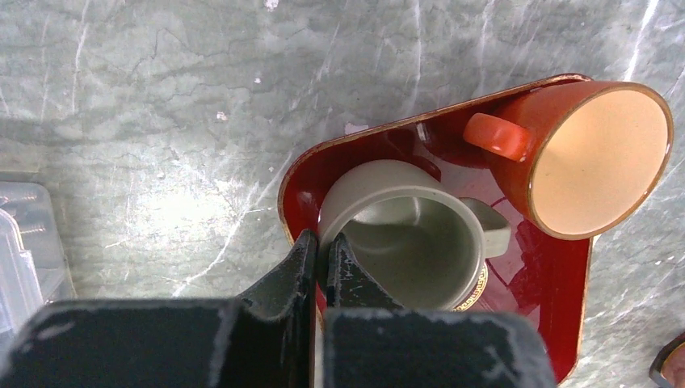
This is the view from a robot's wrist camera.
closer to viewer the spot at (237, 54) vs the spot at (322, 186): the spot at (237, 54)
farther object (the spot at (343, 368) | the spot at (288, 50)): the spot at (288, 50)
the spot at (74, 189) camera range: 155mm
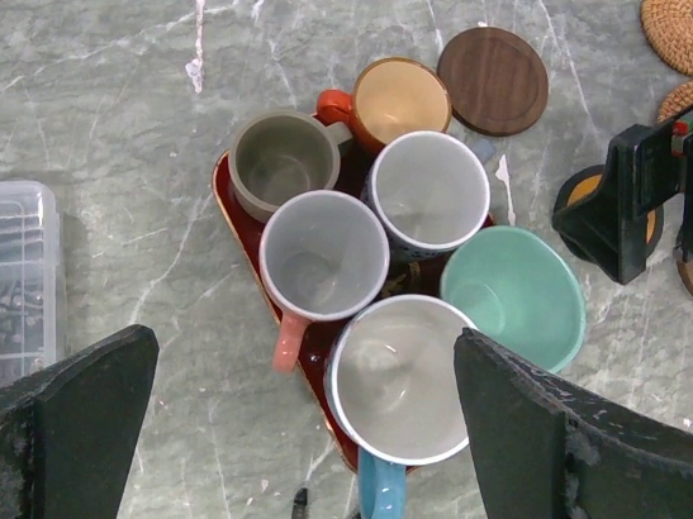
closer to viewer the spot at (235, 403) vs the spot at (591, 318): the spot at (235, 403)
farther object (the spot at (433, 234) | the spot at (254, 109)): the spot at (254, 109)
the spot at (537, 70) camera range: 436mm
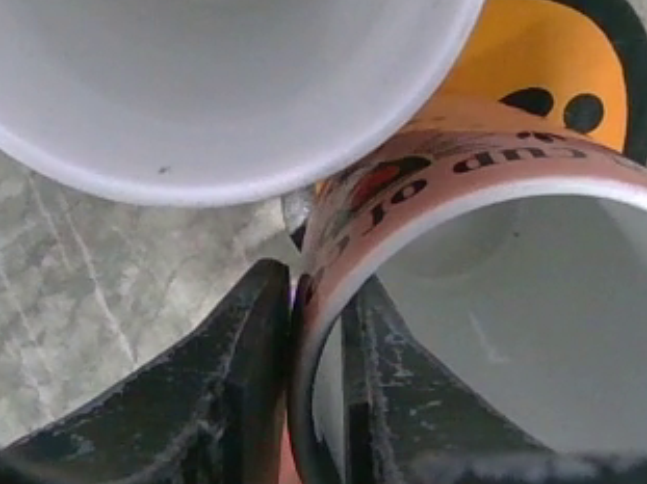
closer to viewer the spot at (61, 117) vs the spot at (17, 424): the spot at (61, 117)
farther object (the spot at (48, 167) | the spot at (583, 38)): the spot at (583, 38)
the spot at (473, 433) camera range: 81mm
